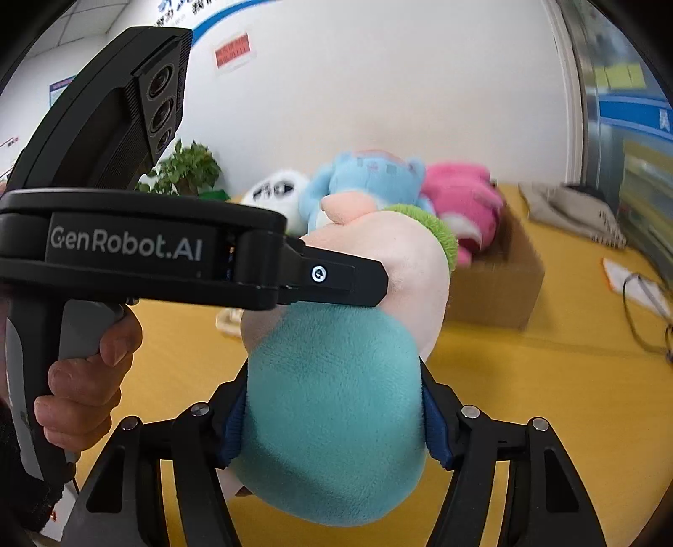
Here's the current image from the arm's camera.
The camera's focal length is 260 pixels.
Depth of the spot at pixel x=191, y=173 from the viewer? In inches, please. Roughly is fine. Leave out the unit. 44
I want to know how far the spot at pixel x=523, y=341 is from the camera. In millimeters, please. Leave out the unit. 218
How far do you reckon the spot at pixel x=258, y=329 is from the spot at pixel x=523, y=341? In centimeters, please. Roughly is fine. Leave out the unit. 27
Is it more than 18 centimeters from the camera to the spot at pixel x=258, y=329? Nope
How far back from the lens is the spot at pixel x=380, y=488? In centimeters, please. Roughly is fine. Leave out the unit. 7
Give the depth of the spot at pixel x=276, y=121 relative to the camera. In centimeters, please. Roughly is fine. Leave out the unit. 95
